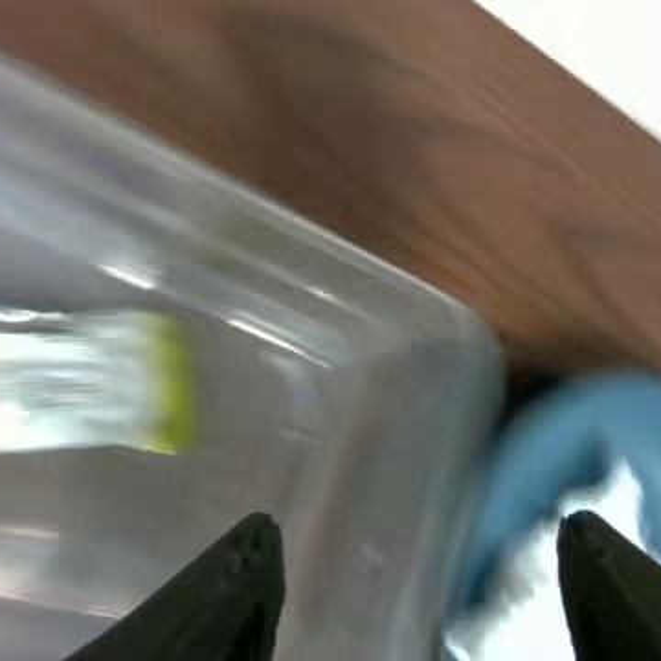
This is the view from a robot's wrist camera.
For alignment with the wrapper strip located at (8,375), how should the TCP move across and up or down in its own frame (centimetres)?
13.7 cm to the left / 2.8 cm down

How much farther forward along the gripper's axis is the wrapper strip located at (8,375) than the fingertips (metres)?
0.101 m

